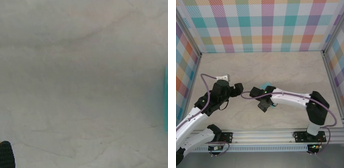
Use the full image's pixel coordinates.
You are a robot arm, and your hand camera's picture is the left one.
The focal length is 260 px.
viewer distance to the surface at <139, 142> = 33.9 centimetres.
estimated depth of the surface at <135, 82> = 36.5 centimetres.
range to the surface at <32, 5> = 35.8 centimetres.
